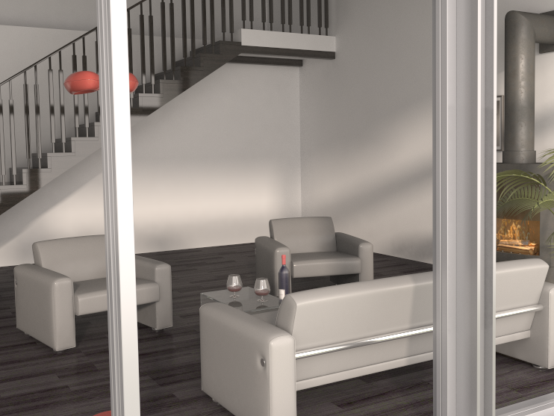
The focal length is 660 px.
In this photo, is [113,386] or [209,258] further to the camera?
[209,258]

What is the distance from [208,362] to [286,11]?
26.1 feet

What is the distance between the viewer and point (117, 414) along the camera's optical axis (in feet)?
7.57

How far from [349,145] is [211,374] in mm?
6059

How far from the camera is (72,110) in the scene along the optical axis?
863 cm

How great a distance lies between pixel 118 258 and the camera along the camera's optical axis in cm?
220

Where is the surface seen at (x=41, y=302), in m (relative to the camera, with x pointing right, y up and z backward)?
(-1.68, -0.67, -4.74)

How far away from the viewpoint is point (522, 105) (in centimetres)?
592

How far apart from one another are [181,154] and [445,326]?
6.83m

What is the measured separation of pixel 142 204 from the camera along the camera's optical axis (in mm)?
9196

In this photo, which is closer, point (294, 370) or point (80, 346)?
point (294, 370)

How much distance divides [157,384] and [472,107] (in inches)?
96.4

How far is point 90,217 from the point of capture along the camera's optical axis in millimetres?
8851

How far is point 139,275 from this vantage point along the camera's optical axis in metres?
5.28

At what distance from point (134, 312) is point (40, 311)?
284cm

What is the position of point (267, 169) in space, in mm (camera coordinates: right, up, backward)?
(-143, 584, -10130)

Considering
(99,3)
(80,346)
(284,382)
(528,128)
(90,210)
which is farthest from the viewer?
(90,210)

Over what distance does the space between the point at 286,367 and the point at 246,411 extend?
0.37 m

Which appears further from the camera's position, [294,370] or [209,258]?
[209,258]

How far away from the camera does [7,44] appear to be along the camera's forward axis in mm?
8189

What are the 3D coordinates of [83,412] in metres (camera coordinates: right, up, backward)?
(-1.05, -1.11, -3.60)

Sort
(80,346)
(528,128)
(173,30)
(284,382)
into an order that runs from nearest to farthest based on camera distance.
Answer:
1. (284,382)
2. (80,346)
3. (528,128)
4. (173,30)

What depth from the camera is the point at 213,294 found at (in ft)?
15.9
